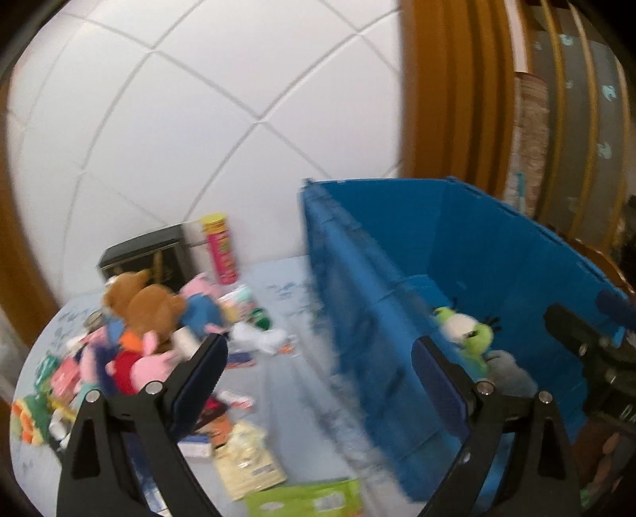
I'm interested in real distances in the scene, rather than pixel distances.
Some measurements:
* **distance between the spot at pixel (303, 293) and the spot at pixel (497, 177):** 33 inches
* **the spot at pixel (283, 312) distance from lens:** 23 inches
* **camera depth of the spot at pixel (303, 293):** 26 inches
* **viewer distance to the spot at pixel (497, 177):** 28 inches
